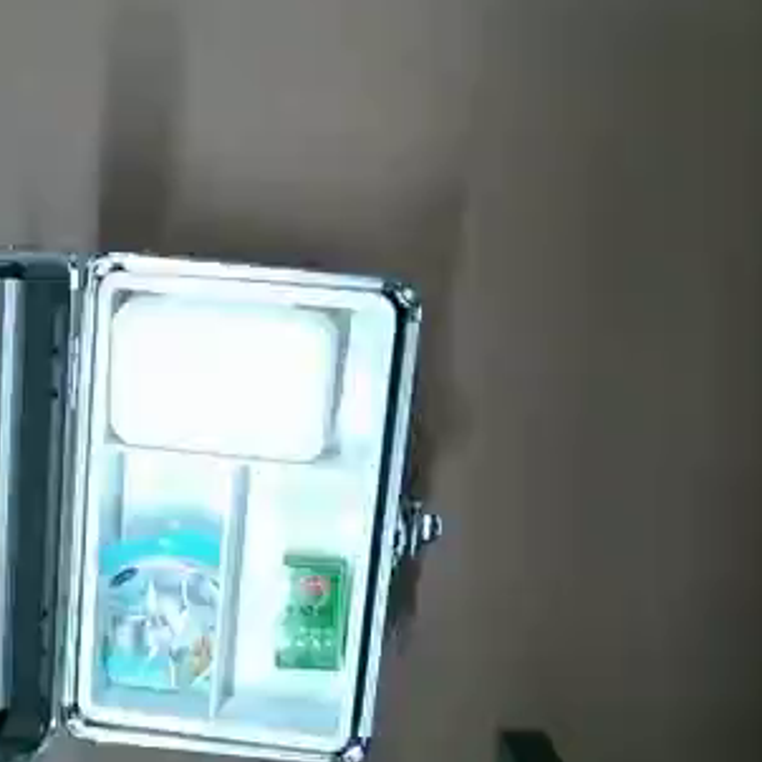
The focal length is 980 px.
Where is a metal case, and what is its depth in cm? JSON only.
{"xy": [94, 500], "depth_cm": 50.3}
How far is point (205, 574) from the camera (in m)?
0.519
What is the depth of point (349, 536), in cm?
50.1
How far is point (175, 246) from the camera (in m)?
0.582
